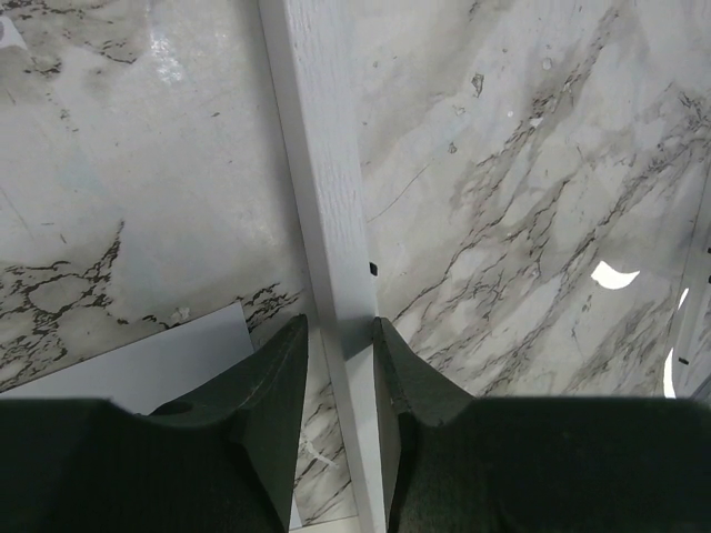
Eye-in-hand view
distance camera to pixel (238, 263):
5.2 inches
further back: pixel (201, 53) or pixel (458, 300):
Pixel (458, 300)
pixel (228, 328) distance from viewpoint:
5.4 inches
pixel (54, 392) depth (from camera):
4.5 inches
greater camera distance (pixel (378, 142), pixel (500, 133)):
Pixel (500, 133)
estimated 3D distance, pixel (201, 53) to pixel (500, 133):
4.7 inches
